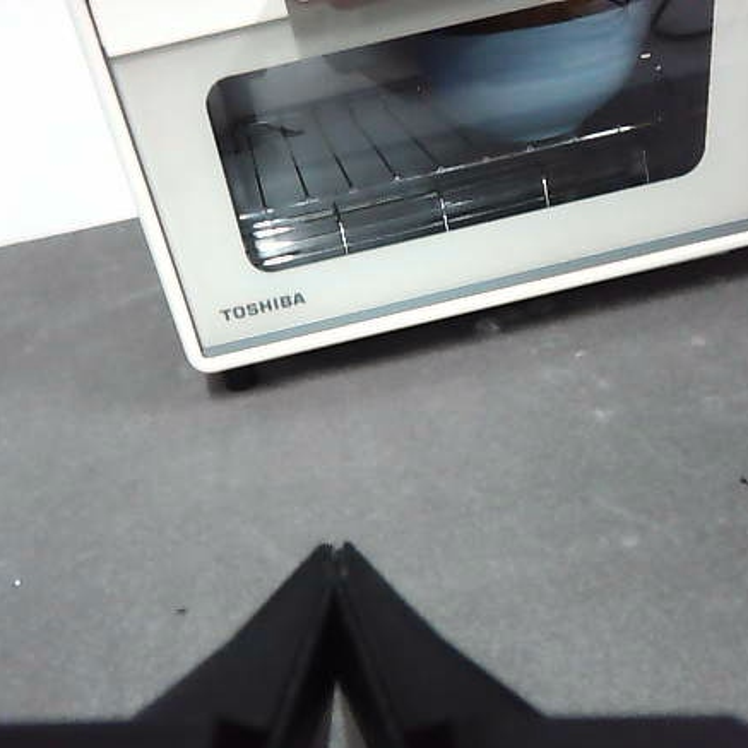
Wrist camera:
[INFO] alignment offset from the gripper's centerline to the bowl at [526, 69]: Right: 8.3 cm, up: 9.2 cm.
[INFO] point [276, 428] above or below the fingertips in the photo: Above.
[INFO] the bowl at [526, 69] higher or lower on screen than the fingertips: Higher.
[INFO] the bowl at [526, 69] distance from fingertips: 28.3 cm.
